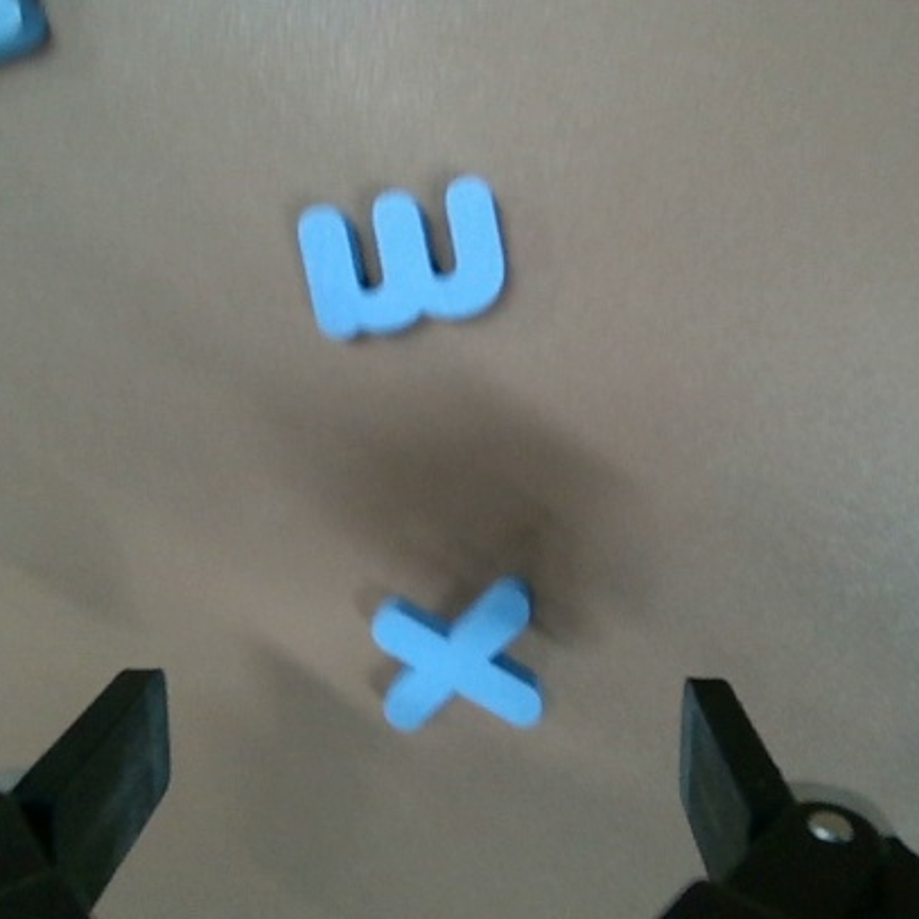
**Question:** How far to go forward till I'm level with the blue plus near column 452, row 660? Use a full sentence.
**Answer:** The forward distance from the fingertips along the approach axis to the blue plus near column 452, row 660 is 0.009 meters.

